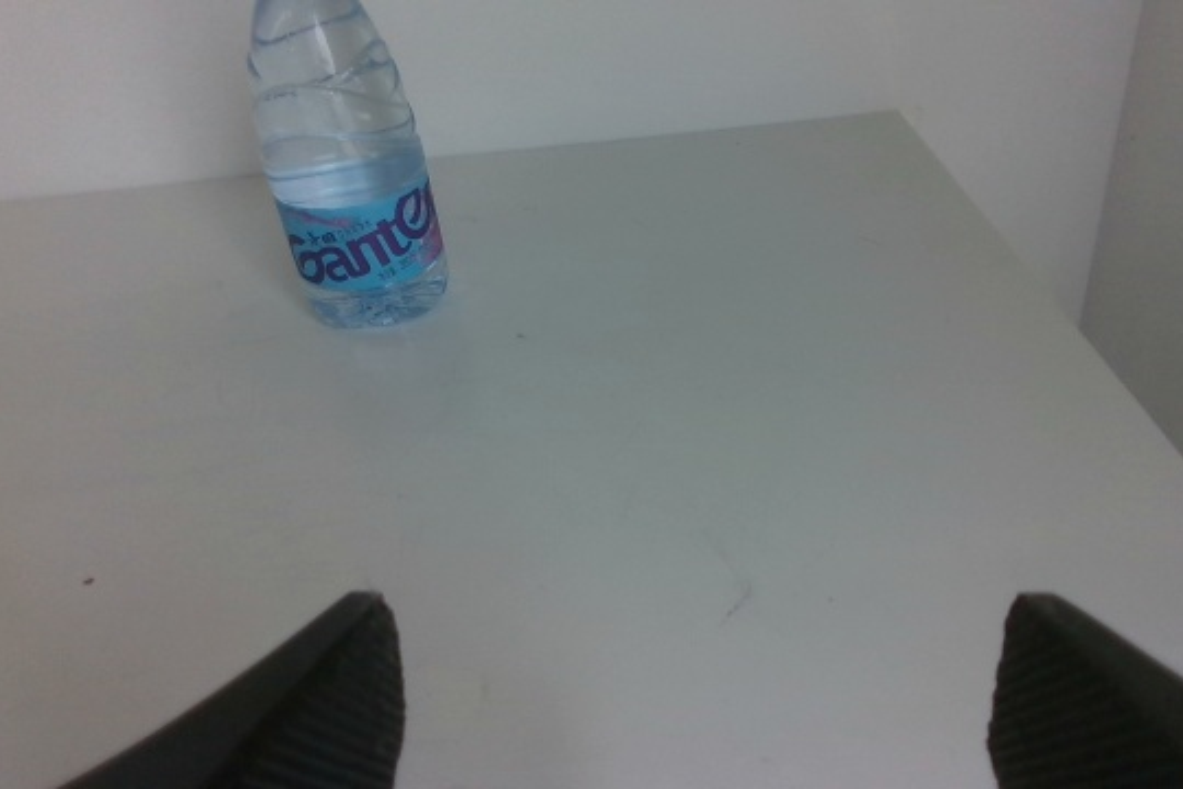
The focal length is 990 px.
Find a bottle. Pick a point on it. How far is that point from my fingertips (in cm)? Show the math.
Where the fingertips would meet: pixel (694, 666), depth ≈ 11.9 cm
Bottle: pixel (334, 119), depth ≈ 40.6 cm
Ahead = object depth - fingertip depth = 40.6 - 11.9 = 28.7 cm
Right of the fingertips ≈ -13.0 cm
Down from the fingertips ≈ -14.7 cm
Distance = sqrt(ahead^2 + right^2 + down^2) = sqrt(28.7^2 + (-13.0)^2 + (-14.7)^2) = 34.8 cm
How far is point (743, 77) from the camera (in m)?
0.633
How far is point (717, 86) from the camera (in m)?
0.633
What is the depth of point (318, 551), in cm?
33.8
